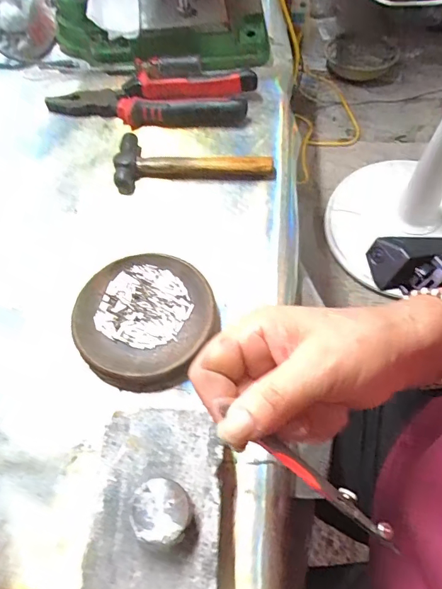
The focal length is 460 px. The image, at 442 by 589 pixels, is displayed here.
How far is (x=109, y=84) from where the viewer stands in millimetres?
528

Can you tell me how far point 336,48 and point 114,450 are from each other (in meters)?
1.350

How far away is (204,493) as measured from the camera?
28.5cm

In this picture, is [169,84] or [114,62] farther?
[114,62]

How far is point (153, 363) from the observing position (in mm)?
354

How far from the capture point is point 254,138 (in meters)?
0.479

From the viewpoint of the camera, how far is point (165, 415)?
12.15 inches

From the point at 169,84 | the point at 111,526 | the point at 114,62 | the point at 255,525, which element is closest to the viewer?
the point at 111,526

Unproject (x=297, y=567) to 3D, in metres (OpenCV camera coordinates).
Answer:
(0.052, 0.186, 0.312)

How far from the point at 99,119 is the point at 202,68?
142 mm

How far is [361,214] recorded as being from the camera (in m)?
1.038

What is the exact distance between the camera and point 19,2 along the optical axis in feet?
1.780

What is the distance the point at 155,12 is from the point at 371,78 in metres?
0.947

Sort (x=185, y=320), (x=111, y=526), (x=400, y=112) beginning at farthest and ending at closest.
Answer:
(x=400, y=112)
(x=185, y=320)
(x=111, y=526)

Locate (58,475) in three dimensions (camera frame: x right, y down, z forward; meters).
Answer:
(-0.116, 0.129, 0.328)

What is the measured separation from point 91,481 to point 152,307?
13.9 centimetres

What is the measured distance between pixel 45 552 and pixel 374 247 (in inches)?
11.78

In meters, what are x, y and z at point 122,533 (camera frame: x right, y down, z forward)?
(-0.059, 0.144, 0.276)

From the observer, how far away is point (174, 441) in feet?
0.986

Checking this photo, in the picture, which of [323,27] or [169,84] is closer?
[169,84]

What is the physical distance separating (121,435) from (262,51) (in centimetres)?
47.9

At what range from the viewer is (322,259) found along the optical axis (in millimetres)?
1025
